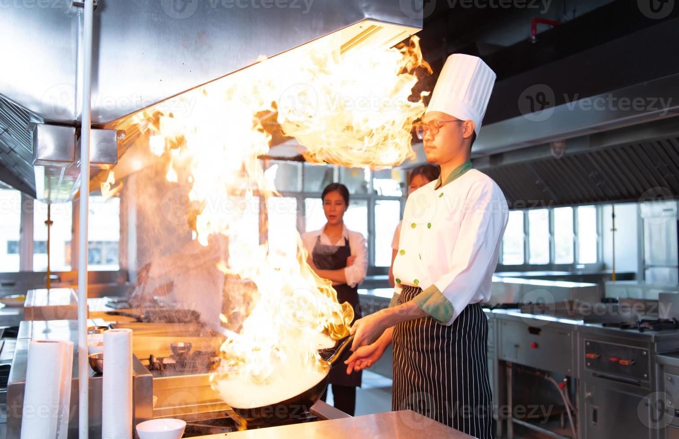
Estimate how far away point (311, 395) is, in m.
1.554
